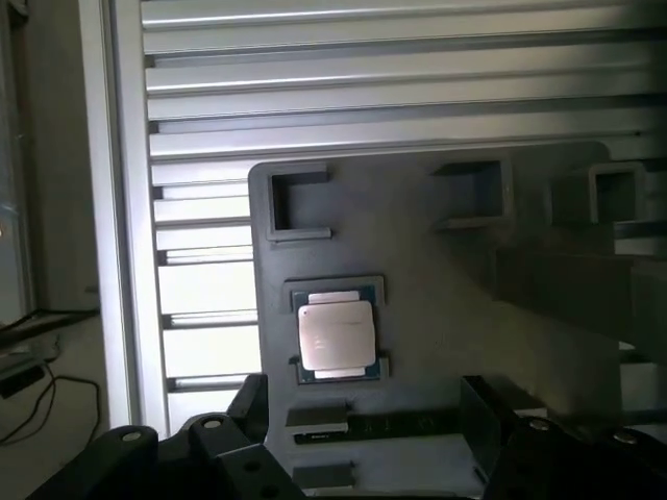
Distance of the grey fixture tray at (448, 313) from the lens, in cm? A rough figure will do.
24

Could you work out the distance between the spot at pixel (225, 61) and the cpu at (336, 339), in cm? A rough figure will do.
18

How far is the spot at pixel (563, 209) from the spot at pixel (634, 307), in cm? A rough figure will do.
12

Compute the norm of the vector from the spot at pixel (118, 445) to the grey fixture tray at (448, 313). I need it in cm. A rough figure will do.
19

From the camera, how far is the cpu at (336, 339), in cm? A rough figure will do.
23

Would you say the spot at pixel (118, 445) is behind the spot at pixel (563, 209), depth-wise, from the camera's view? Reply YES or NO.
NO.

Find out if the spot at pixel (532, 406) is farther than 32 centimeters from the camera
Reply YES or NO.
NO.

